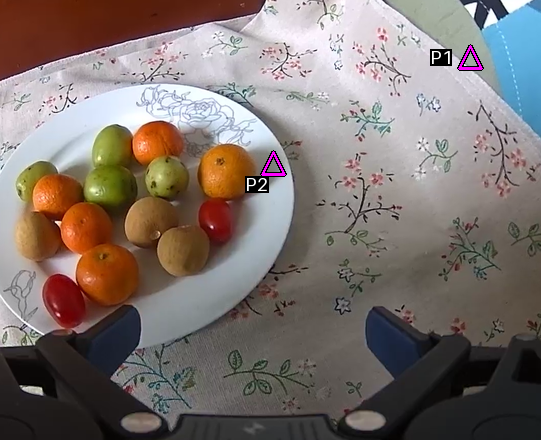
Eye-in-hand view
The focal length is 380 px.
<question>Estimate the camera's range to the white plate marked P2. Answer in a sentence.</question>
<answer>In camera coordinates, the white plate marked P2 has a depth of 9.4 in.</answer>
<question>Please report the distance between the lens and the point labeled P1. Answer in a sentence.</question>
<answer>The camera sees the point labeled P1 at a depth of 7.4 in.</answer>
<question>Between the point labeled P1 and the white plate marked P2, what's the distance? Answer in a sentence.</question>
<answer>The actual distance between the point labeled P1 and the white plate marked P2 is close to 5.6 in.</answer>
